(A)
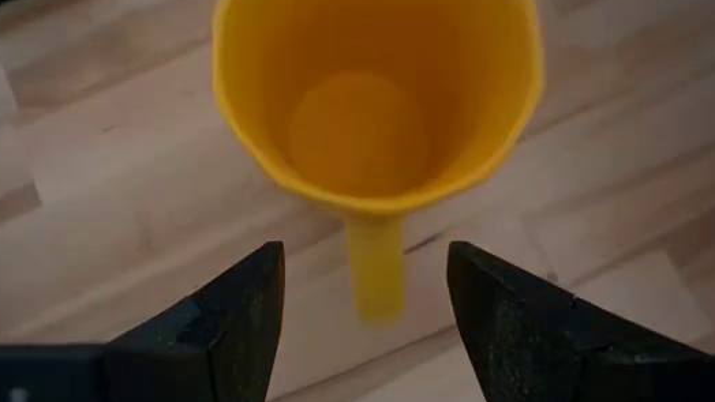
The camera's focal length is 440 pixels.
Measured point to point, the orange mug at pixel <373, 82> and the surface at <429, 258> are 0.09 meters apart.
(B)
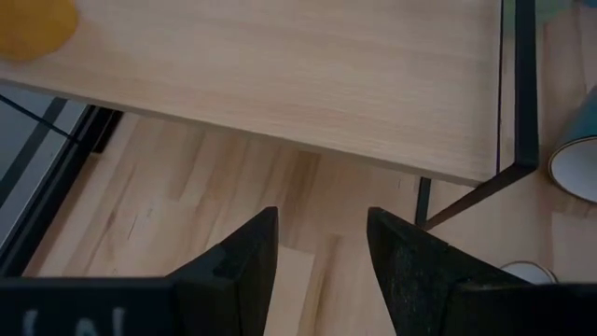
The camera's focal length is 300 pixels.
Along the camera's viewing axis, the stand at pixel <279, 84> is 0.22 meters out.
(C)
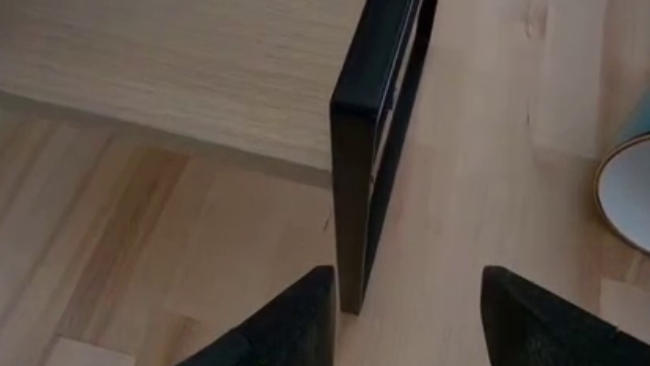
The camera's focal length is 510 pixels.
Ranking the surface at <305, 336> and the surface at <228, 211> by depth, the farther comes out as the surface at <228, 211>.
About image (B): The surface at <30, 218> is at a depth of 0.32 meters.
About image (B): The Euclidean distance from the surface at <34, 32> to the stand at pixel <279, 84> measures 0.19 meters.
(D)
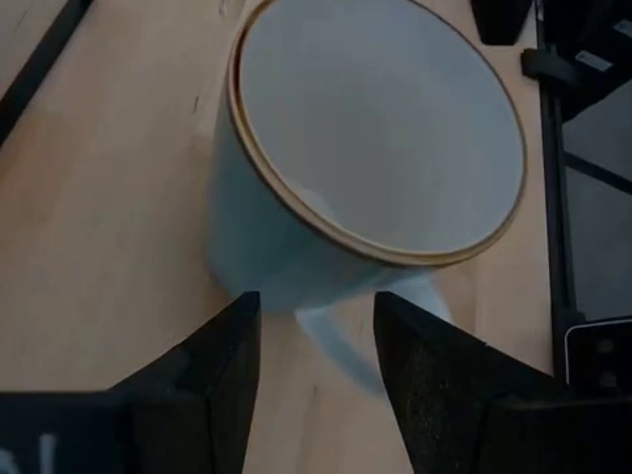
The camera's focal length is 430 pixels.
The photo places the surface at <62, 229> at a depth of 0.19 meters.
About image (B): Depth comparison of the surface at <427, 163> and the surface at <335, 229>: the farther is the surface at <335, 229>.
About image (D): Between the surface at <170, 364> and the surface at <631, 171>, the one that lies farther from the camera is the surface at <631, 171>.
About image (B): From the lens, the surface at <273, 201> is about 0.34 meters away.
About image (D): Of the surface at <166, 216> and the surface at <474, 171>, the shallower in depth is the surface at <474, 171>.
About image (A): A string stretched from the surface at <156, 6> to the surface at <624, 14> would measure 0.24 meters.
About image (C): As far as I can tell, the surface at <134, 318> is 0.27 meters from the camera.
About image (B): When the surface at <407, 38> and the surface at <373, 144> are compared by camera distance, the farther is the surface at <407, 38>.
